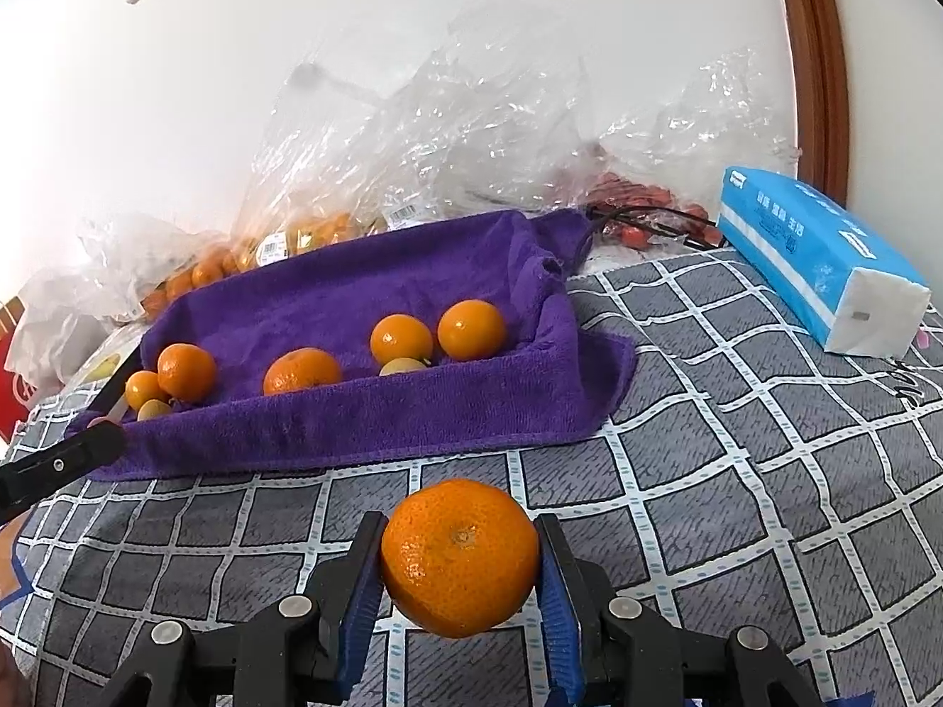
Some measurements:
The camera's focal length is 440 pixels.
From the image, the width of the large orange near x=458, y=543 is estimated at 3.8 cm.
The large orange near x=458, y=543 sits 9.6 cm from the camera.
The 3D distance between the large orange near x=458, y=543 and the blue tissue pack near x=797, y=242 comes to 24.4 cm.
